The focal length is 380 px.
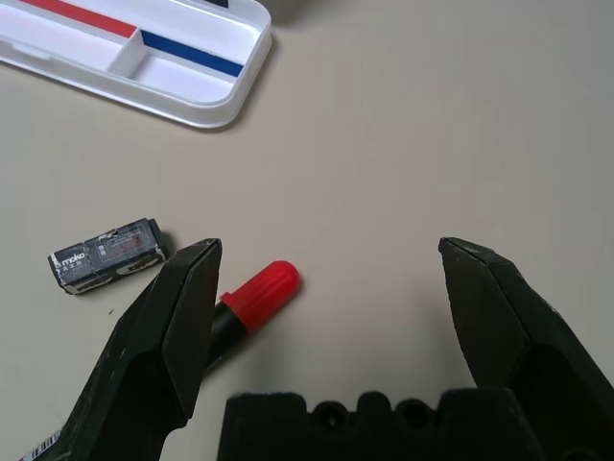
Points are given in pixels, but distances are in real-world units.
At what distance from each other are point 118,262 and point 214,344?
0.165ft

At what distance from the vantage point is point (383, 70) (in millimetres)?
225

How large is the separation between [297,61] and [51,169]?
0.460 feet

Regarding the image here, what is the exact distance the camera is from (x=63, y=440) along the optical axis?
60 millimetres

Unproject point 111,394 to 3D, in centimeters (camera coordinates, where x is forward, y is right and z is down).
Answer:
(6.5, -3.3, 2.8)

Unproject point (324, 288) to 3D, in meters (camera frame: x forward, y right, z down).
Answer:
(0.169, 0.010, 0.026)

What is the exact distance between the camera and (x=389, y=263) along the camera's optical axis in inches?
6.93

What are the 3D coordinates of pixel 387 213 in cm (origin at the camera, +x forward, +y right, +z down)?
(18.6, 4.2, -0.8)

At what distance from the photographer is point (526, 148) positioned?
21.6cm

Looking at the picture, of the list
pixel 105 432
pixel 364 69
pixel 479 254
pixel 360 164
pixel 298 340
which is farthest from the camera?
pixel 364 69

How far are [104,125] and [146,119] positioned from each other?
0.067ft

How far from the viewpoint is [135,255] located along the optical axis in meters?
0.15

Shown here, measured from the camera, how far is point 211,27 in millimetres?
218

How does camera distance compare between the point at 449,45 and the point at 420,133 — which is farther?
the point at 449,45

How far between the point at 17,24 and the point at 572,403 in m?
0.28

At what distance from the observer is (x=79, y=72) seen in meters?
0.19

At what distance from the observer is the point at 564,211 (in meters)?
0.20

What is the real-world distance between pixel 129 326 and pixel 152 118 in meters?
0.15

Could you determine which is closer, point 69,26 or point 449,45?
point 69,26

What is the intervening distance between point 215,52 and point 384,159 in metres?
0.11

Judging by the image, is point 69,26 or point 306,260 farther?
point 69,26

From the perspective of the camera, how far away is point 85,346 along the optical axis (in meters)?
0.15

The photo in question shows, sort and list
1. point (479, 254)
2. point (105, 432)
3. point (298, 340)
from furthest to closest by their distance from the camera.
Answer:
1. point (298, 340)
2. point (479, 254)
3. point (105, 432)
